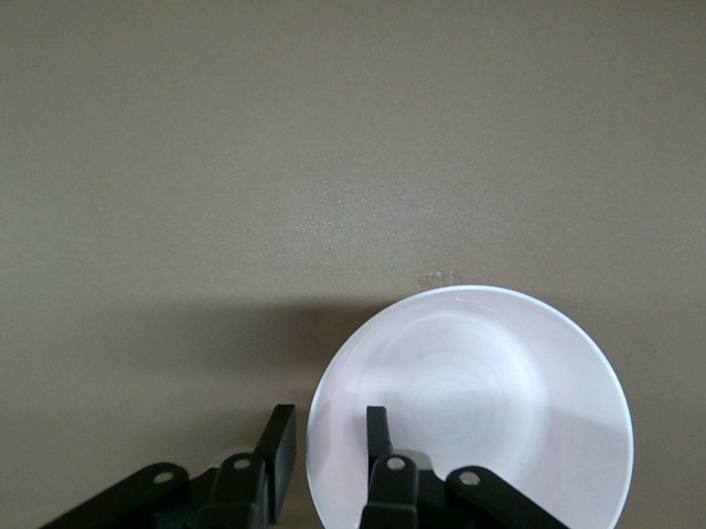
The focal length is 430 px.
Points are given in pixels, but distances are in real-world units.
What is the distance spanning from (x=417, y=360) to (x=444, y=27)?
0.514 ft

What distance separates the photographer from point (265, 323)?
19.6cm

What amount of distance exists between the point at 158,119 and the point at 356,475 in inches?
7.21

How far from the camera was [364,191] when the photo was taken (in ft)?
0.650

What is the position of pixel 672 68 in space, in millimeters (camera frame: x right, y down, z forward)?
(150, -95, 202)

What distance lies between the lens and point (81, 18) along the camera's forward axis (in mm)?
197

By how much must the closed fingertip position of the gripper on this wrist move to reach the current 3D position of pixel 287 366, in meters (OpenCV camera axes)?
(-0.021, -0.018, 0.032)

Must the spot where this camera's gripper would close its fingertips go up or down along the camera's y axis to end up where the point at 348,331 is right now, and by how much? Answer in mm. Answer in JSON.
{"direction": "up", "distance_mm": 34}

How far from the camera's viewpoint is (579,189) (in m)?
0.200

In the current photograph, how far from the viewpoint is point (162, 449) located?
19.4 centimetres

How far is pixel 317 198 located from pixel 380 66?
0.226 feet

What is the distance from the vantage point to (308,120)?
198 mm

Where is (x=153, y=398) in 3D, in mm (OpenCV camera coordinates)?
(-93, 59, 195)

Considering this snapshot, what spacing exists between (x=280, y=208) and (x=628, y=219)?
0.163 meters

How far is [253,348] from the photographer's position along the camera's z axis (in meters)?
0.196

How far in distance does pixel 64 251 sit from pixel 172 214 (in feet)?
0.172

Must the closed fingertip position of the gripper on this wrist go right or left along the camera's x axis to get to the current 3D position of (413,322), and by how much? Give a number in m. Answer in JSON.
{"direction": "right", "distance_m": 0.036}

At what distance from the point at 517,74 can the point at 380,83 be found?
0.065 metres

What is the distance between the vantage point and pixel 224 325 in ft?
0.642

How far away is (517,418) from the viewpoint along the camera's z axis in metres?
0.195

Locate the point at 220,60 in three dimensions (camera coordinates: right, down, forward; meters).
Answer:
(-0.064, -0.098, 0.198)

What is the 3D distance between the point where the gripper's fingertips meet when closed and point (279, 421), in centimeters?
2.6
